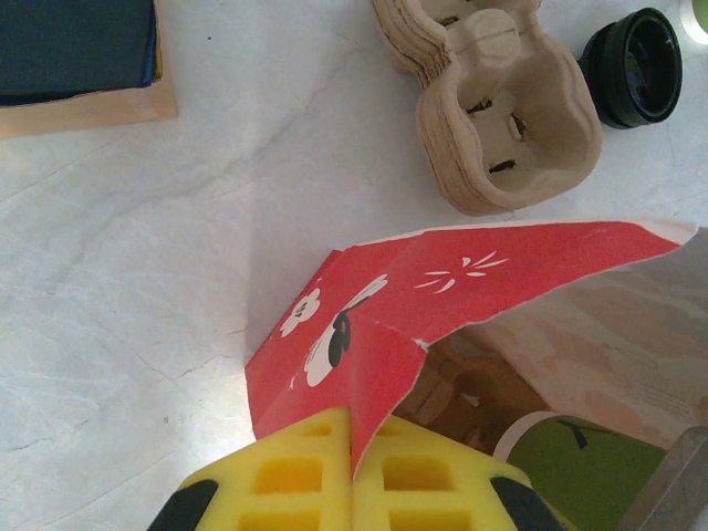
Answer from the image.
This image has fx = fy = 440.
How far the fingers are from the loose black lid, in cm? About 42.6 centimetres.
